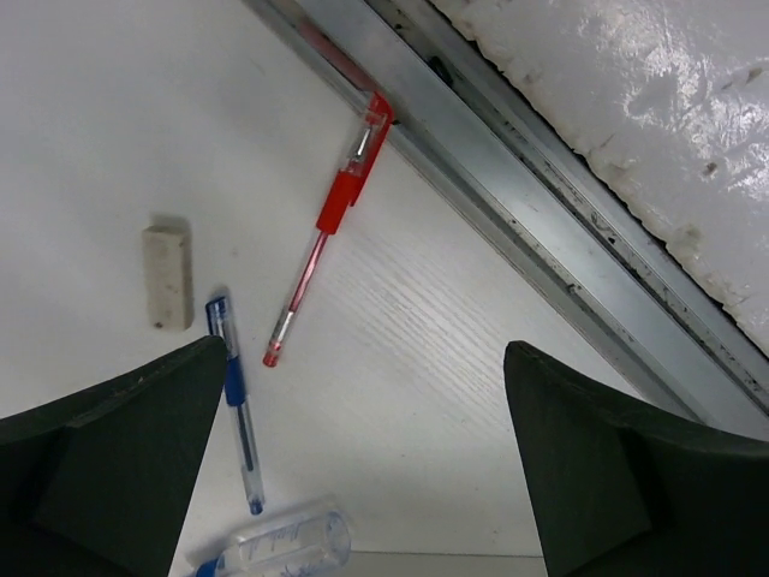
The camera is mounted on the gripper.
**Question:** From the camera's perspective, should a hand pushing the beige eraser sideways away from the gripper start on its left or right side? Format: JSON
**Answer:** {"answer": "right"}

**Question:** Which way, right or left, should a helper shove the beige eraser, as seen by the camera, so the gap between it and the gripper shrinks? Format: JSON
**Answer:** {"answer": "right"}

